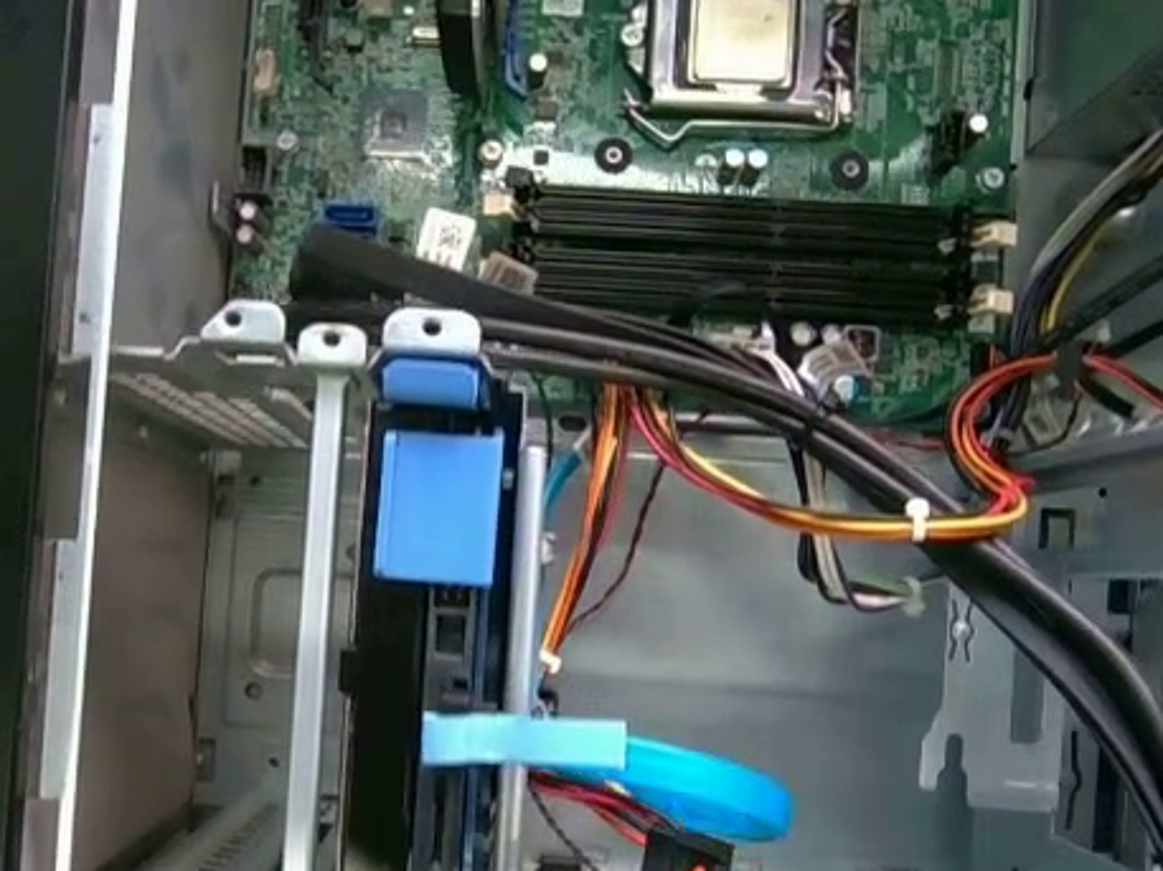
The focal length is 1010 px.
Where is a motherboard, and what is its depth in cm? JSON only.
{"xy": [732, 135], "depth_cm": 31.7}
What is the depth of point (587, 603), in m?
0.333
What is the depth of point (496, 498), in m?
0.179
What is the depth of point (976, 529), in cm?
22.8
